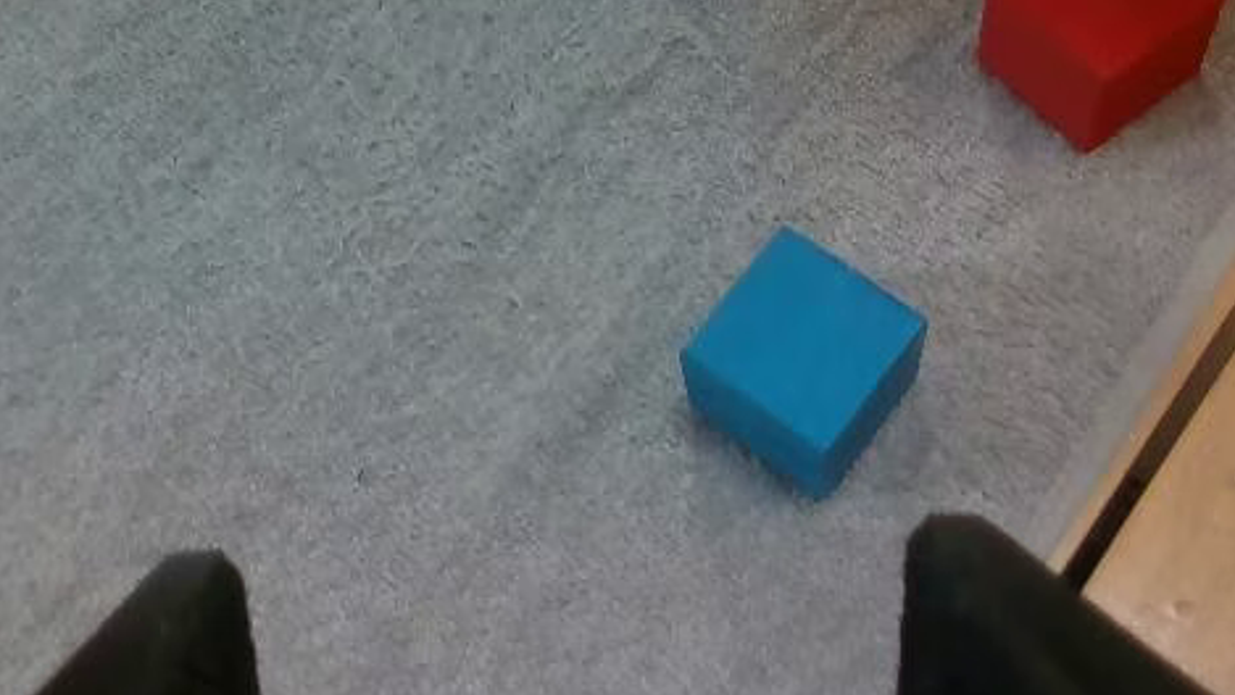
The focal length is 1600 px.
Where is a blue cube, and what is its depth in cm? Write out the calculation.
Position in the image: (804, 359)
Edge pixels: (743, 440), (863, 277)
Size in the image = sqrt((863 - 743)**2 + (440 - 277)**2) = 202 px
True size ~ 4.8 cm
Depth = focal length * true size / size in the image = 1600 * 4.8 / 202 = 38.0 cm
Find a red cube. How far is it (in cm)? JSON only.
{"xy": [1102, 11], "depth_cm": 38.4}
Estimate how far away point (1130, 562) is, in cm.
36.5
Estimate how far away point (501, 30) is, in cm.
46.0
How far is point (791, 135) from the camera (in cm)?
42.8
